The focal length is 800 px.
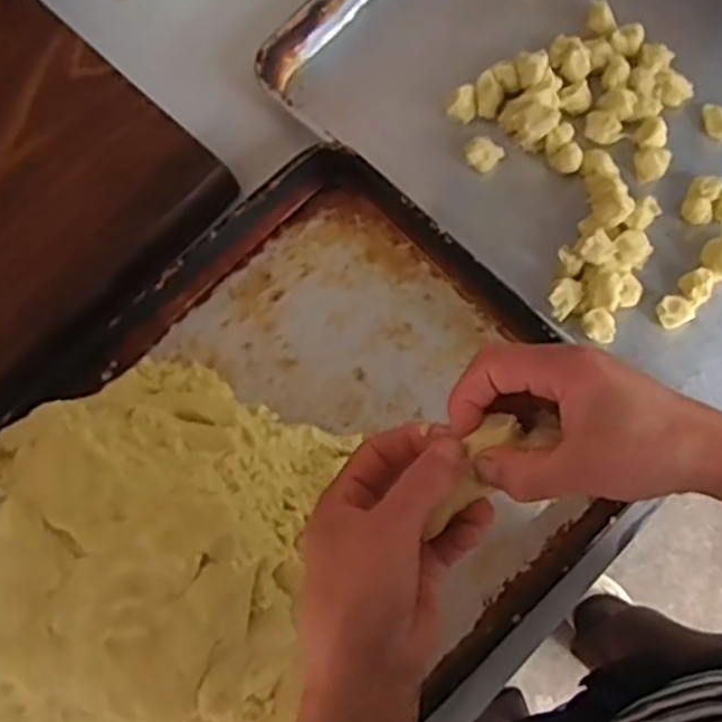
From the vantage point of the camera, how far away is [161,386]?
619 millimetres

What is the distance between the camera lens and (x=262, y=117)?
78.1 cm

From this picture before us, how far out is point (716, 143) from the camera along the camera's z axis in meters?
0.724

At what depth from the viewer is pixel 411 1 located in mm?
837

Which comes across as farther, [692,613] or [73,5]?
[692,613]

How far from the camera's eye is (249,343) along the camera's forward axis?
2.391 ft

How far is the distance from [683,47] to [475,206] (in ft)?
0.891

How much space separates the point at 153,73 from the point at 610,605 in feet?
3.302

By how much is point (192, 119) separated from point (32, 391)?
0.922 ft

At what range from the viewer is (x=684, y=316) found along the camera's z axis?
0.664 m

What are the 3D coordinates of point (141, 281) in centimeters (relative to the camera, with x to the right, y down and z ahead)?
(-18.0, -6.6, 70.8)

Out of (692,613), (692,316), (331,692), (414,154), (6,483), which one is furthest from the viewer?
(692,613)

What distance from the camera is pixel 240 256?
2.416ft

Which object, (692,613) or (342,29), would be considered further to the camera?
(692,613)

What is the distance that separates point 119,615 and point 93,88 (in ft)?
1.653

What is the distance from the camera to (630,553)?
4.464 feet

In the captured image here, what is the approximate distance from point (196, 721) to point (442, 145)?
523 millimetres

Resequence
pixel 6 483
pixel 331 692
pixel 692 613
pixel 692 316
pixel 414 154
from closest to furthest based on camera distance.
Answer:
pixel 331 692 < pixel 6 483 < pixel 692 316 < pixel 414 154 < pixel 692 613

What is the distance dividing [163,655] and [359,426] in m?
0.278

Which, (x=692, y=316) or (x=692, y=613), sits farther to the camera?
(x=692, y=613)

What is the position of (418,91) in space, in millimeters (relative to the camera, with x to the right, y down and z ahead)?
(59, -257, 779)

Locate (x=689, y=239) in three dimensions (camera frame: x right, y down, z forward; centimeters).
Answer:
(30.4, -11.1, 71.1)

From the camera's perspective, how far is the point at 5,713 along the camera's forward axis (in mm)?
484
